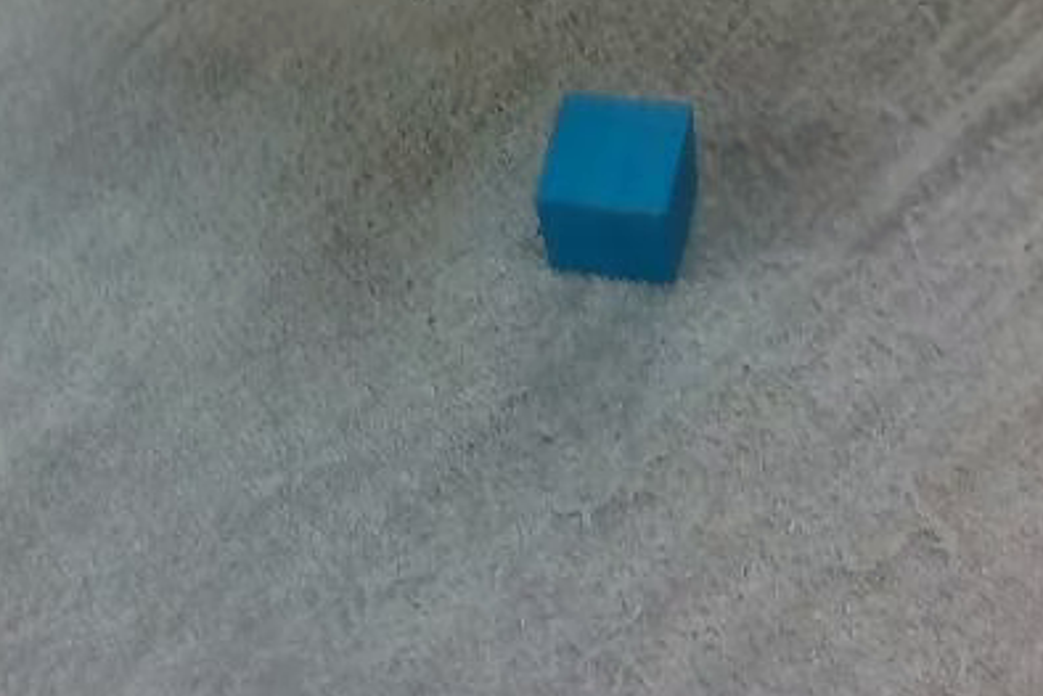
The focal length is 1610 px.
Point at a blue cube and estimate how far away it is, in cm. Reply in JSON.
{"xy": [618, 186], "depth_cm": 45.7}
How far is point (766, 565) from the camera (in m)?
0.446
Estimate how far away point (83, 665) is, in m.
0.465
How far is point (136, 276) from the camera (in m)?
0.526
